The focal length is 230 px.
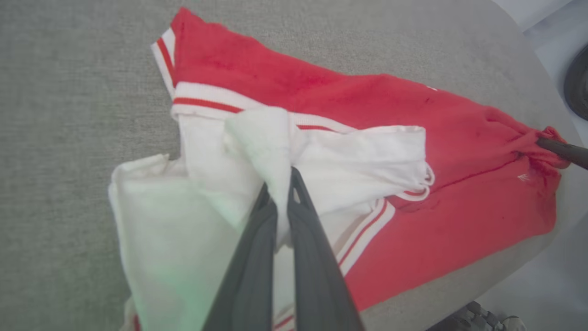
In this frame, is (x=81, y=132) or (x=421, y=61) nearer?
(x=81, y=132)

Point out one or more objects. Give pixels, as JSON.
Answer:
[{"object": "white sleeve", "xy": [271, 138]}]

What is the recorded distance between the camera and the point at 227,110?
133 millimetres

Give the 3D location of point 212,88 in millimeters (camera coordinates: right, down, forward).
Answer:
(-48, -40, 134)

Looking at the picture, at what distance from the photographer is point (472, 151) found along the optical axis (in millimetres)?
217

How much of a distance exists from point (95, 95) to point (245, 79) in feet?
0.278

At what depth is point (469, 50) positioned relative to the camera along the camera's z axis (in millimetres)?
286

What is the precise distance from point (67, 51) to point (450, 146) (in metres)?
0.297

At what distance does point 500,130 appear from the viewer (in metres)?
0.240

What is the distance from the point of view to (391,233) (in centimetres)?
16.5

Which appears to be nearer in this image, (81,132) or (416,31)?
(81,132)

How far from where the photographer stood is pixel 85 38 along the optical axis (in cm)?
13.0

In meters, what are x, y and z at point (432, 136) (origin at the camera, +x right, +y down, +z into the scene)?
(0.128, -0.019, 0.205)

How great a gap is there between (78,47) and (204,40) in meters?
0.073

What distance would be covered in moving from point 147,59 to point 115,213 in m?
0.095

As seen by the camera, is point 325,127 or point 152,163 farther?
point 325,127

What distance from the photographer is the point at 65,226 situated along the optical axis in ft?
0.338

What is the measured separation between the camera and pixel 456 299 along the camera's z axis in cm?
19.0
